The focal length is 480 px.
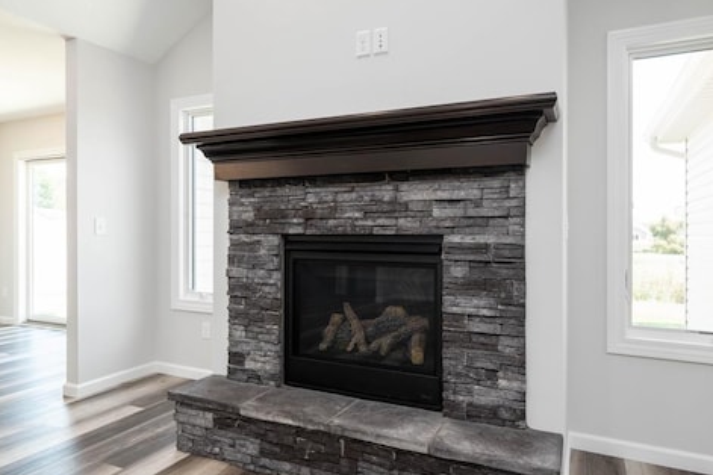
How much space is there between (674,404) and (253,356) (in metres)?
2.13

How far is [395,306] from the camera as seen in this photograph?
235 cm

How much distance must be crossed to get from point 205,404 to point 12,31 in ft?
9.46

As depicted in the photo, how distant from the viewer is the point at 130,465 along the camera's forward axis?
2.29 m

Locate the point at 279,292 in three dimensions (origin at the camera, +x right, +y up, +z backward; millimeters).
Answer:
(-405, -296, -2552)

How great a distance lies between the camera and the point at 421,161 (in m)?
2.12

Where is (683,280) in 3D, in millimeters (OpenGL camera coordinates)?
(1625, -216, -2318)

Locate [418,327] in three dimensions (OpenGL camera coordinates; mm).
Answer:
(301, -436, -2284)

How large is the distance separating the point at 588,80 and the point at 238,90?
72.8 inches

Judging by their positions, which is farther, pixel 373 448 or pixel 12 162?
pixel 12 162

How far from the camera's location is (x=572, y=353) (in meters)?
2.48

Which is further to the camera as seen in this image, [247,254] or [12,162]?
[12,162]

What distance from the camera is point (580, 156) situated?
2.49 metres

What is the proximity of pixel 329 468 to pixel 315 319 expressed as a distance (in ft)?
2.49

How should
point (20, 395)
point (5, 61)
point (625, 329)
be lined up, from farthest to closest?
point (5, 61) → point (20, 395) → point (625, 329)

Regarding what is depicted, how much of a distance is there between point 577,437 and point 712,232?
123 cm

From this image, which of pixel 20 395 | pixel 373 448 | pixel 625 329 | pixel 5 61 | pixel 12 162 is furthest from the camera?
pixel 12 162

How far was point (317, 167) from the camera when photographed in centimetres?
237

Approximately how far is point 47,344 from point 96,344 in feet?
6.50

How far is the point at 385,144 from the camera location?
2165 mm

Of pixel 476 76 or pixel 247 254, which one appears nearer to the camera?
pixel 476 76

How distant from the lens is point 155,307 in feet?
12.8

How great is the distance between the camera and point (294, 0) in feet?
8.40
